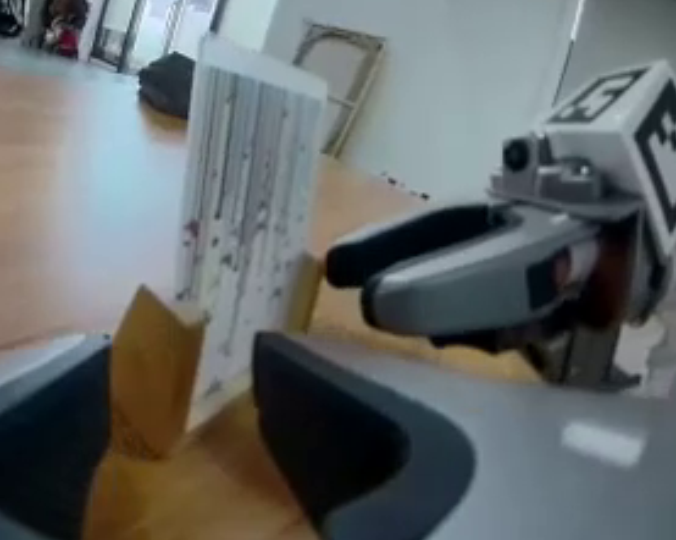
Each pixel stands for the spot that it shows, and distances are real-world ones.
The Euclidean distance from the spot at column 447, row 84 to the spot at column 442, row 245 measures 282.3 cm.
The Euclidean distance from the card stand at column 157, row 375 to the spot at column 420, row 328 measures 10.2 cm.
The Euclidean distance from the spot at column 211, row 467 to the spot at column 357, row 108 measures 291.3 cm.
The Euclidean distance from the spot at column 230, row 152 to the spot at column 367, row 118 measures 297.2 cm.
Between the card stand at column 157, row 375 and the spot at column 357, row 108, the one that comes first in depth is the card stand at column 157, row 375.
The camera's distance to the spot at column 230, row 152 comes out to 11.5 cm.
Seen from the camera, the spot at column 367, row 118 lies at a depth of 285.3 cm.
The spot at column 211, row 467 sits 13.7 cm from the camera.
